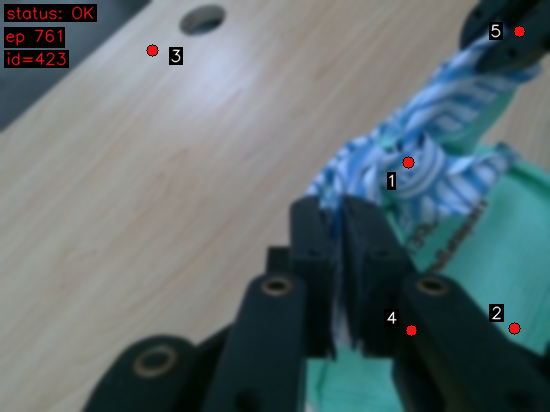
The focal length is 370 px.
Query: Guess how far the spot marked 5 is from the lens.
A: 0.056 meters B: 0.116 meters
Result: B
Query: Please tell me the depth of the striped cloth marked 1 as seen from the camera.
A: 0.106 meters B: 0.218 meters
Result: A
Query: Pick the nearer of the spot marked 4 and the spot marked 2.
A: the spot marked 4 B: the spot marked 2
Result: A
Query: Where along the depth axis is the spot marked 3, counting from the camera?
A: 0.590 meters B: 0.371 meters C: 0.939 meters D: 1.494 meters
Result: B
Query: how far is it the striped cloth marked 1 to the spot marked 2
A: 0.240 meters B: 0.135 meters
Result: B
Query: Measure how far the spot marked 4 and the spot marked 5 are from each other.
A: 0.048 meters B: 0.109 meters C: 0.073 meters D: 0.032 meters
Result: B
